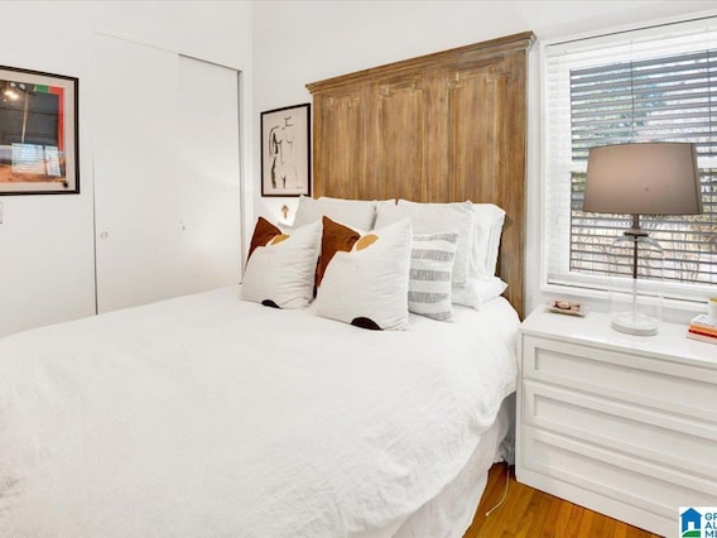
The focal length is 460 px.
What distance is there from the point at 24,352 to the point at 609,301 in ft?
7.87

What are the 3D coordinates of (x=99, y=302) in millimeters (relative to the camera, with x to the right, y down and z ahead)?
(-1663, 214, 2934)

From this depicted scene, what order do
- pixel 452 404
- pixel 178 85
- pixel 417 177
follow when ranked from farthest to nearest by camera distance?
pixel 178 85 > pixel 417 177 > pixel 452 404

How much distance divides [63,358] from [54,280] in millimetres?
1498

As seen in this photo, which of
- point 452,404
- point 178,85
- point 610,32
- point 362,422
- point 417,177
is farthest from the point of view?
point 178,85

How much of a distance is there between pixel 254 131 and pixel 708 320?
127 inches

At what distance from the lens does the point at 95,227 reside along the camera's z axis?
2874 millimetres

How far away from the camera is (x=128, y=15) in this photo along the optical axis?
2.93 m

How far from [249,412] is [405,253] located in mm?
994

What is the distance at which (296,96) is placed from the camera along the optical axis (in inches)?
134

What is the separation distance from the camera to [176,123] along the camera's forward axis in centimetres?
322

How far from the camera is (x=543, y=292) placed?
2.34 m

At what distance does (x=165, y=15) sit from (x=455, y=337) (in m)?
2.93

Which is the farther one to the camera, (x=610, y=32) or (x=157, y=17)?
(x=157, y=17)

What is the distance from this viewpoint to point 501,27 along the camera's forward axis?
236cm

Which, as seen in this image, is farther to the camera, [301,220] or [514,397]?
[301,220]

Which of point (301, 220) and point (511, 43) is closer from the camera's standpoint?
point (511, 43)

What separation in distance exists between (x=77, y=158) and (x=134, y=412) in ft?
7.34

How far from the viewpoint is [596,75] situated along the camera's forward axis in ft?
7.07

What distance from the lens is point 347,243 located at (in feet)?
7.25

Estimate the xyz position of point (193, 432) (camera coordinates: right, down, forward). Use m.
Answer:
(-0.37, 0.37, 1.04)

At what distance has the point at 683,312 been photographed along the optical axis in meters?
2.00

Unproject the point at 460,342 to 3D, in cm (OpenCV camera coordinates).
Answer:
(39, 28, 174)
